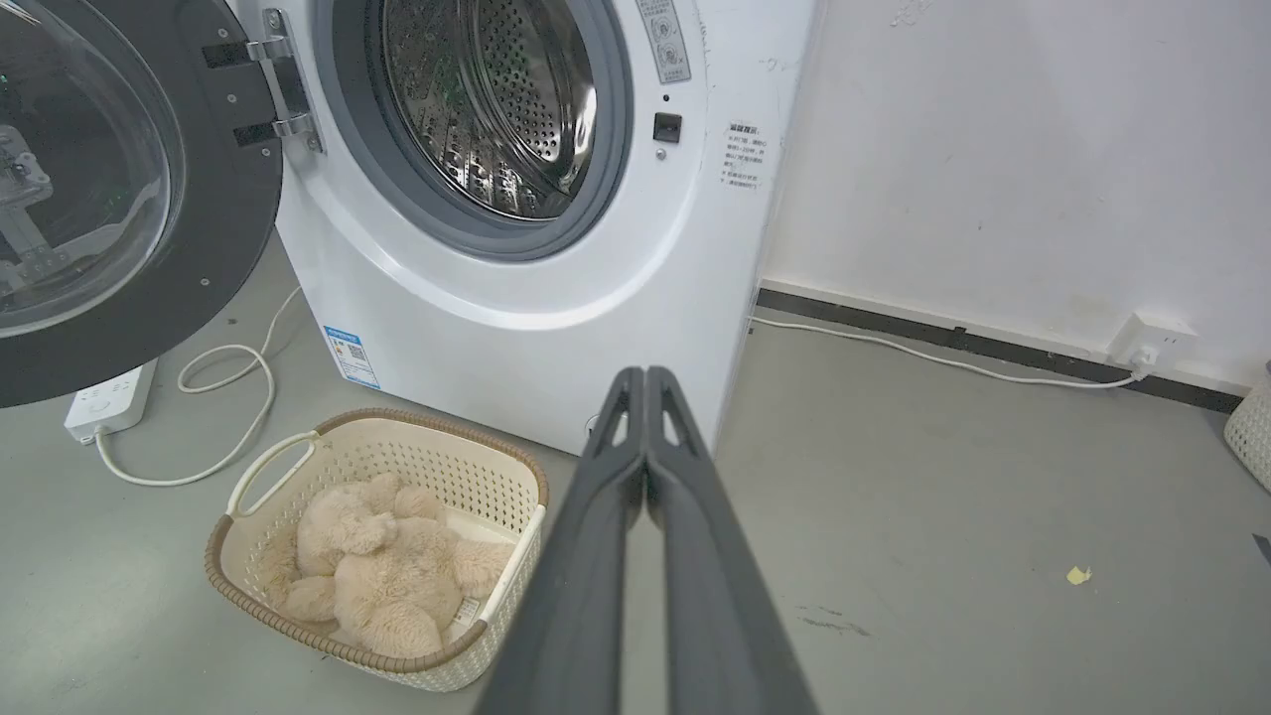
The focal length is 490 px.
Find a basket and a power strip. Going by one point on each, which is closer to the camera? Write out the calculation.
Basket: pixel (479, 473), depth ~ 58.0 cm
Power strip: pixel (107, 408), depth ~ 71.9 cm
Compare the depths: 58.0 < 71.9
Closer to the camera: basket
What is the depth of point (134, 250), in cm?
42.4
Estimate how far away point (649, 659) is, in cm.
51.6
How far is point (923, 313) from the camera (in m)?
0.933
